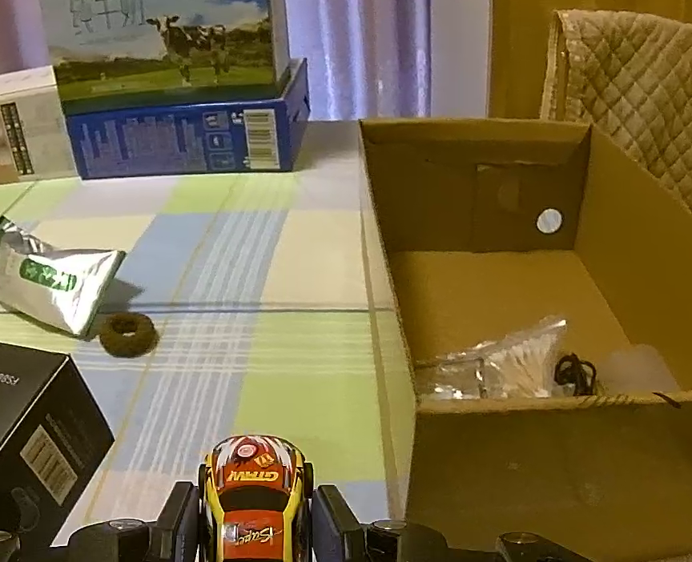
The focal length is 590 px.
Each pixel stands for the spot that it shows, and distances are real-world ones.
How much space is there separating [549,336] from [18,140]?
675 millimetres

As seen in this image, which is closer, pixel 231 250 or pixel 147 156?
pixel 231 250

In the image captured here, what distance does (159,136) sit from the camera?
0.68 m

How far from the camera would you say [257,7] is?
1.967 feet

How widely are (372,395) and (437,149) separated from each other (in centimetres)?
21.8

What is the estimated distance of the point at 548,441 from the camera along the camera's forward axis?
215 mm

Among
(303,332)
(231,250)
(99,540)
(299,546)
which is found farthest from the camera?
(231,250)

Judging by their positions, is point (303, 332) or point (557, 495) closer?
point (557, 495)

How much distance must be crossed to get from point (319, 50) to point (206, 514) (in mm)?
1611

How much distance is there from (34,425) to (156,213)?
0.50 meters

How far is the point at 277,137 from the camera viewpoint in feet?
2.23

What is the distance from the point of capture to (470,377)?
0.38m

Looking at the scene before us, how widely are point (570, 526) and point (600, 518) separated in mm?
15

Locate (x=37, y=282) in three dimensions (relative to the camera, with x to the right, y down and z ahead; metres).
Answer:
(-0.263, -0.004, 0.468)

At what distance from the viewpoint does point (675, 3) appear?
0.72m

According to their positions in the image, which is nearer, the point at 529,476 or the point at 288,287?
the point at 529,476

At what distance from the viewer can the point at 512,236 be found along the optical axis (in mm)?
540

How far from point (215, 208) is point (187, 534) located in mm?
551

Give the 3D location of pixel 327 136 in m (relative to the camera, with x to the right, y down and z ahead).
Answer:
(-0.021, -0.197, 0.804)

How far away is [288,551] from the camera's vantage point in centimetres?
11.8

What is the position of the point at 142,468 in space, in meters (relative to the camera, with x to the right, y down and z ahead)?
(-0.124, 0.115, 0.341)

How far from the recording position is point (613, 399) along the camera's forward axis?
0.21 meters

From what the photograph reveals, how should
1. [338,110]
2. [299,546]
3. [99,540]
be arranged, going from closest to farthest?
[99,540], [299,546], [338,110]
